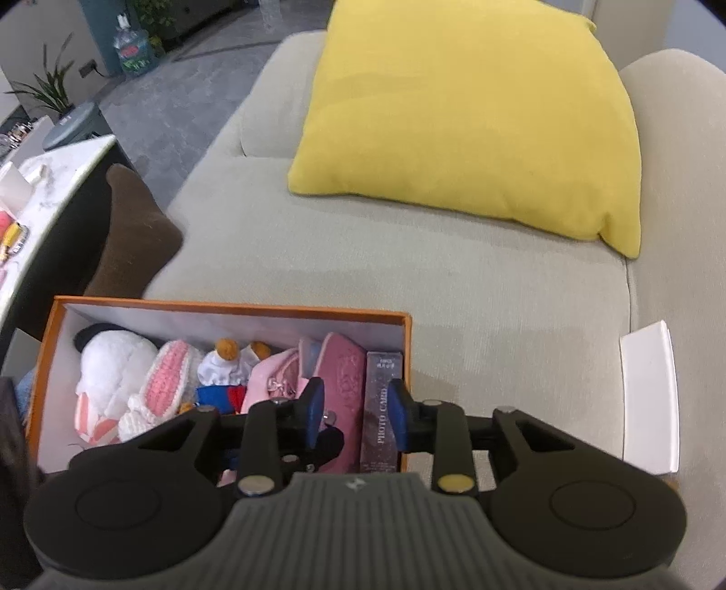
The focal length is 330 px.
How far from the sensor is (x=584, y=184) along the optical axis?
301mm

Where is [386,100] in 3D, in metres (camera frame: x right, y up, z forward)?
(0.030, 0.225, 0.315)

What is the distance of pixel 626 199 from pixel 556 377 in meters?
0.232

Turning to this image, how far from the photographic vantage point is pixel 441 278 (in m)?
0.336

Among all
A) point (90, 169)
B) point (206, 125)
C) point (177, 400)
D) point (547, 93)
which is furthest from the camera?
point (206, 125)

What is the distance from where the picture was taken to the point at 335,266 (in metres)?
0.347

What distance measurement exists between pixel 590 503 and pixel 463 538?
0.087ft

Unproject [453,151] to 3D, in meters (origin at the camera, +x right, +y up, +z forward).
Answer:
(0.104, 0.174, 0.334)

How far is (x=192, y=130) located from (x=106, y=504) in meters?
1.732

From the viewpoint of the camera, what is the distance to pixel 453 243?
35.5cm

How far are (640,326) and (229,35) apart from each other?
318.5cm

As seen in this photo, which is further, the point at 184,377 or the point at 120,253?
the point at 120,253

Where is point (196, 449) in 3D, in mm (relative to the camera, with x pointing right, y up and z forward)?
(-37, -31, 66)

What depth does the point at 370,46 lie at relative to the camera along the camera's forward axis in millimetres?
303

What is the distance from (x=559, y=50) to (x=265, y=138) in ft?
1.473

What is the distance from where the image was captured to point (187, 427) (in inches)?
3.13

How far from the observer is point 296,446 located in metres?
0.093

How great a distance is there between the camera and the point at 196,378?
0.801ft

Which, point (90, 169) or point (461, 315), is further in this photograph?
point (90, 169)

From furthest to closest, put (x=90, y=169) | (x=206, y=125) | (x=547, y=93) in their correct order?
(x=206, y=125)
(x=90, y=169)
(x=547, y=93)

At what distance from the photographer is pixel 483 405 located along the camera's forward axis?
278mm

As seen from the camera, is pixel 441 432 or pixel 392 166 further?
pixel 392 166

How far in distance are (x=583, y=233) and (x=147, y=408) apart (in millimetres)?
469
